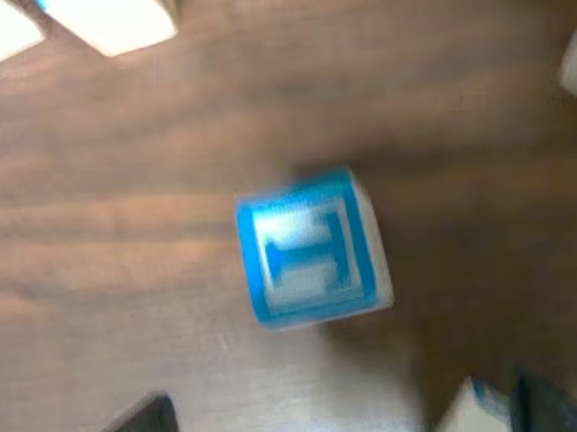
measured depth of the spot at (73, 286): 17.7 cm
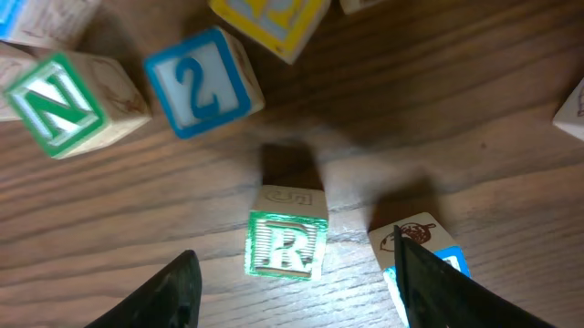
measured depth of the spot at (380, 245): 12.8 cm
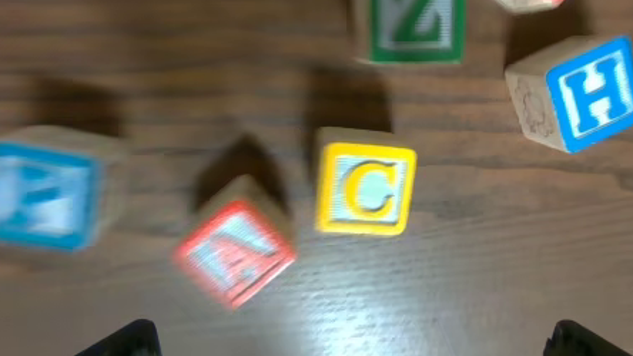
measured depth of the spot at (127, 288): 18.5 cm
